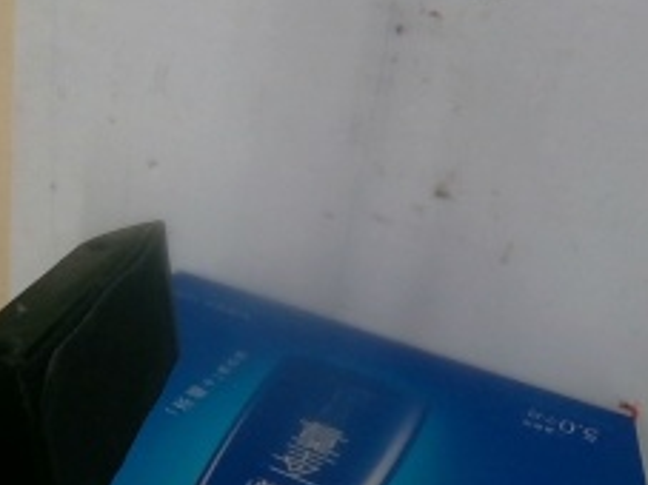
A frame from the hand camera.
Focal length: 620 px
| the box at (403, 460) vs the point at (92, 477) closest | The point at (92, 477). |
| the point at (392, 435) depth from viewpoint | 23.6cm. |
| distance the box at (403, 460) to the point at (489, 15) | 18.4cm. |
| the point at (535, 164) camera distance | 26.8cm. |
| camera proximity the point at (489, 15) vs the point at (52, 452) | The point at (52, 452). |
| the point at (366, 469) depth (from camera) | 21.5cm. |
